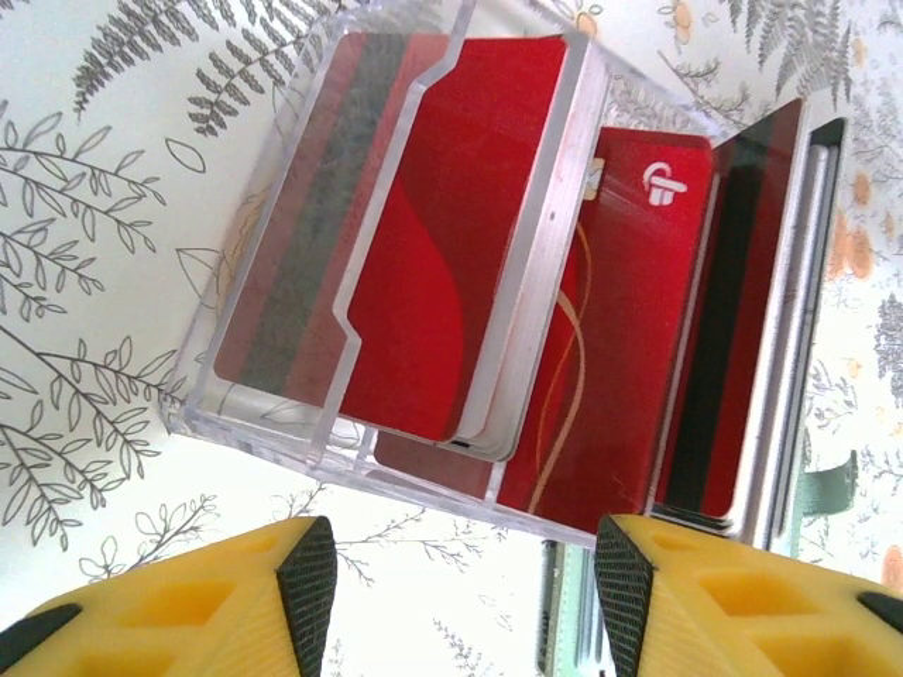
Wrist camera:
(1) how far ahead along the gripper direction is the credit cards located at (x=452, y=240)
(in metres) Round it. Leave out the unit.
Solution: 0.03
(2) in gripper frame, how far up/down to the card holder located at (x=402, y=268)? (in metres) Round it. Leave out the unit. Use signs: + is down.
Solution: -0.04
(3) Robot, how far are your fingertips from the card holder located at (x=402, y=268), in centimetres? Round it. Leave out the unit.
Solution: 5
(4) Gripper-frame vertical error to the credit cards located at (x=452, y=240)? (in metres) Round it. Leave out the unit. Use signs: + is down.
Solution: -0.04
